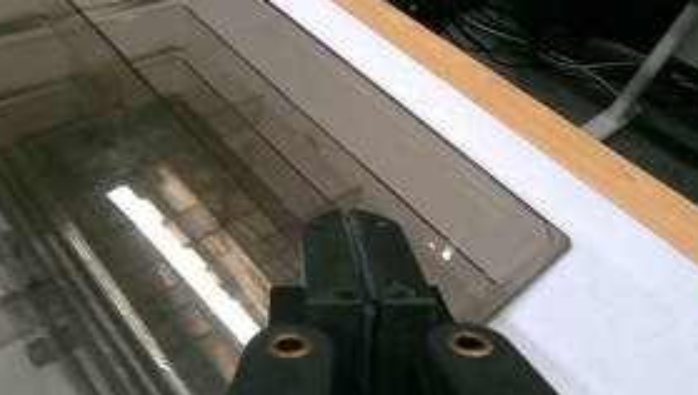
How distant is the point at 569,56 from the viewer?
191.4 cm

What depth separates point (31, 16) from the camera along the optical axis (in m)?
0.23

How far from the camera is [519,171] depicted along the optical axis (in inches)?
14.25

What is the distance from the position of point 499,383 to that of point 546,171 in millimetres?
323

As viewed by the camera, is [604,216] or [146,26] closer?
[146,26]

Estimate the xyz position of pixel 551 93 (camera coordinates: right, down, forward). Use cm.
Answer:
(63.2, -32.5, 178.2)

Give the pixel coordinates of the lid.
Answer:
(151,106)

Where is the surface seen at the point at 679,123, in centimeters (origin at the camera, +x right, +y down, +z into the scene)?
(101.0, -22.5, 176.6)

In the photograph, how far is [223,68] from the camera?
269 mm

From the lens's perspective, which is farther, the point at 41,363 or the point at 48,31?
the point at 48,31

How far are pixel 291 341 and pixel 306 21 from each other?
0.39m

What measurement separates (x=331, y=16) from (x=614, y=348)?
31.1 cm

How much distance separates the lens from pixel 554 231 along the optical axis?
176mm

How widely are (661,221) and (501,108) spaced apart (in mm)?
135

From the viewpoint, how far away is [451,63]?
18.22 inches

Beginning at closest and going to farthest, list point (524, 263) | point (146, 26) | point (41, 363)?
point (524, 263) < point (41, 363) < point (146, 26)

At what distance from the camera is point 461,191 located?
19.5 centimetres

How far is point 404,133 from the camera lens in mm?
209
